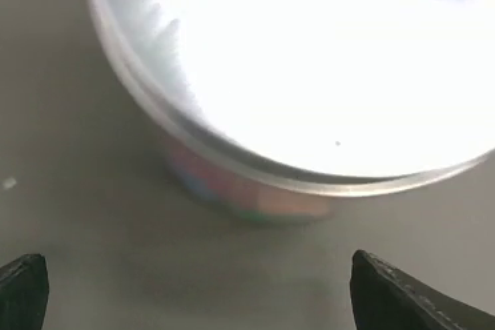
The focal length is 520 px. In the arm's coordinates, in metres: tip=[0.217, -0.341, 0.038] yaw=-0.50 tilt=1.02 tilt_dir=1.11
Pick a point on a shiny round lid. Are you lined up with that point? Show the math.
Shiny round lid: pixel (374, 29)
Spot straight below the gripper: (201, 268)
Gap right in the image ~ 0.031 m
Gap up in the image ~ 0.032 m
Image right, in the arm's axes = (cos(yaw), sin(yaw)) = (cos(-0.50), sin(-0.50)) = (0.878, -0.479)
Image up, in the arm's axes = (-sin(yaw), cos(yaw)) = (0.479, 0.878)
Move = gap right * image right + gap up * image up = 0.031 * (0.878, -0.479) + 0.032 * (0.479, 0.878) = (0.043, 0.013) m
Target = tip + move = (0.217, -0.341) + (0.043, 0.013) = (0.260, -0.328) m
Distance to move = sqrt(0.043**2 + 0.013**2) = 0.045 m
Lined up (within 0.02 m)? 0.045 >= 0.02, so no
